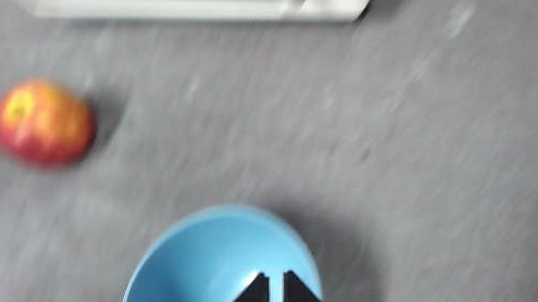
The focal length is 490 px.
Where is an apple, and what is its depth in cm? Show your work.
Position in the image: (41, 124)
Opposite edges: (25, 161), (62, 88)
Span in the image = √((62 − 25)² + (161 − 88)²) = 82 px
True span ≈ 6.6 cm
Depth = focal length × true span ÷ span in the image = 490 × 6.6 ÷ 82 = 39.4 cm
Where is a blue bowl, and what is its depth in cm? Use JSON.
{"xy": [203, 262], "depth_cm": 31.9}
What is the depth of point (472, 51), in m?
0.341
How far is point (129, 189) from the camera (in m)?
0.396
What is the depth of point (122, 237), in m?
0.379
